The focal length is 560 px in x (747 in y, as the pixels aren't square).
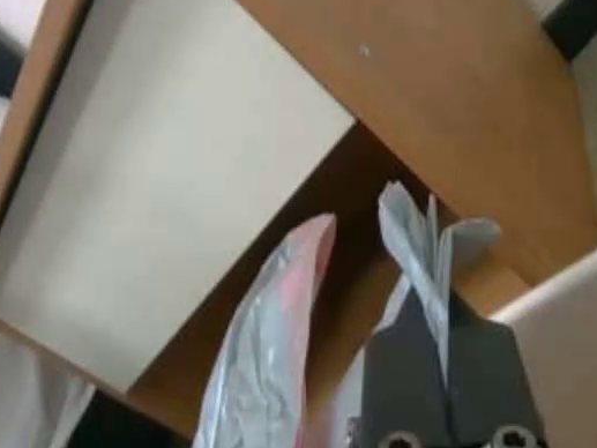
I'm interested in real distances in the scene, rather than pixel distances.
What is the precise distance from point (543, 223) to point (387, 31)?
0.586 ft

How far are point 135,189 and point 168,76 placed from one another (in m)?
0.09

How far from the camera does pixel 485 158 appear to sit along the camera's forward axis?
424 mm

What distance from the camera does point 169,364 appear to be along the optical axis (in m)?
0.63

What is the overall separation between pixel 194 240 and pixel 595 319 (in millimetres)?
326

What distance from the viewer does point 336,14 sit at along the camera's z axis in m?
0.37

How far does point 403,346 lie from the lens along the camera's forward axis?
12.4 cm

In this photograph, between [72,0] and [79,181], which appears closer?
[72,0]

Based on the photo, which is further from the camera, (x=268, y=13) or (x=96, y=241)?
(x=96, y=241)

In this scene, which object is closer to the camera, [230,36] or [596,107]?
[230,36]

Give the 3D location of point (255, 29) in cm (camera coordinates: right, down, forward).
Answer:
(-2.3, -8.4, 33.7)

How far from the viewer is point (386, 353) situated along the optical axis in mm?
123

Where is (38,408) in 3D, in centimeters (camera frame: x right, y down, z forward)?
(-26.3, 14.3, 61.9)

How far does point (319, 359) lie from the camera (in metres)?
0.73

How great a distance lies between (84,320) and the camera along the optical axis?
535 mm

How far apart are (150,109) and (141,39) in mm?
39

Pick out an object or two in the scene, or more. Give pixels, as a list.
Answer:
- film (430, 241)

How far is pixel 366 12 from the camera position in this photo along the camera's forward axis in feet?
1.29
